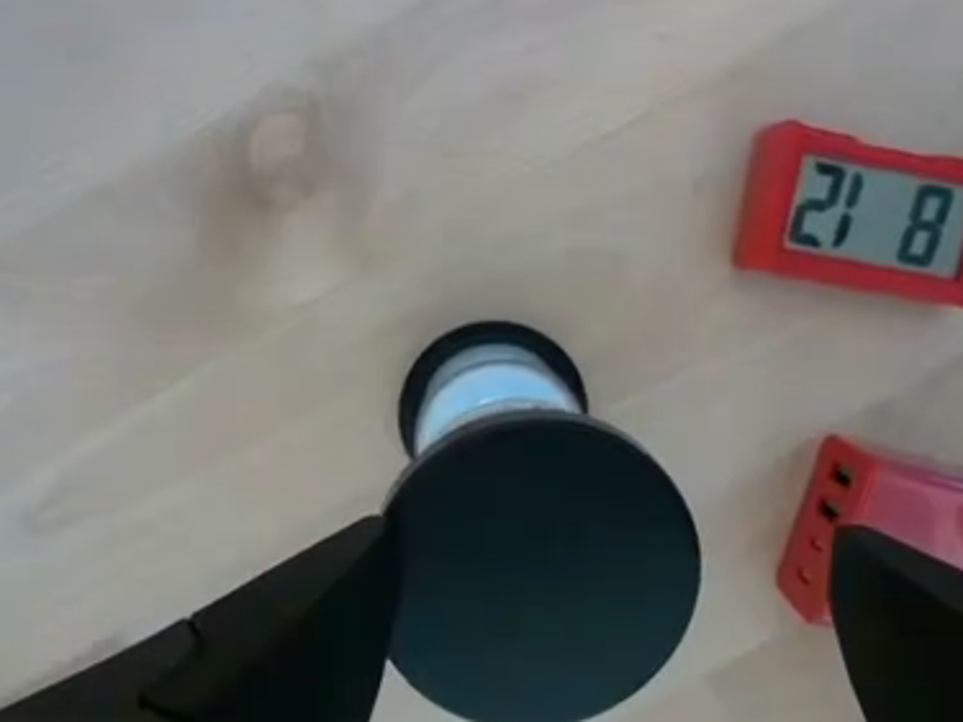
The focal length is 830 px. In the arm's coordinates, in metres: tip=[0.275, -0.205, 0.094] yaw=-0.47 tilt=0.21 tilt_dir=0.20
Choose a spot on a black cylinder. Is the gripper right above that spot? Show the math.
Black cylinder: pixel (545, 571)
Where the gripper would land: (606, 553)
Offset right in the picture ≈ -0.009 m
Offset up in the picture ≈ -0.002 m
Picture right, in the arm's axes = (cos(yaw), sin(yaw)) = (cos(-0.47), sin(-0.47)) = (0.892, -0.453)
Picture up, in the arm's axes = (-sin(yaw), cos(yaw)) = (0.453, 0.892)
Move = offset right × picture right + offset up × picture up = -0.009 × (0.892, -0.453) + (-0.002) × (0.453, 0.892) = (-0.009, 0.002) m
Target = tip + move = (0.275, -0.205) + (-0.009, 0.002) = (0.266, -0.203) m
Length of the move = √((-0.009)² + 0.002²) = 0.009 m
Lined up (within 0.02 m)? 0.009 < 0.02, so yes
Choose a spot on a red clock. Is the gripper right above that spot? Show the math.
Red clock: pixel (882, 214)
Where the gripper would land: (606, 553)
Offset right in the picture ≈ 0.087 m
Offset up in the picture ≈ 0.045 m
Picture right, in the arm's axes = (cos(yaw), sin(yaw)) = (cos(-0.47), sin(-0.47)) = (0.892, -0.453)
Picture up, in the arm's axes = (-sin(yaw), cos(yaw)) = (0.453, 0.892)
Move = offset right × picture right + offset up × picture up = 0.087 × (0.892, -0.453) + 0.045 × (0.453, 0.892) = (0.098, 0.001) m
Target = tip + move = (0.275, -0.205) + (0.098, 0.001) = (0.373, -0.204) m
Length of the move = √(0.098² + 0.001²) = 0.098 m
Lined up (within 0.02 m)? 0.098 ≥ 0.02, so no
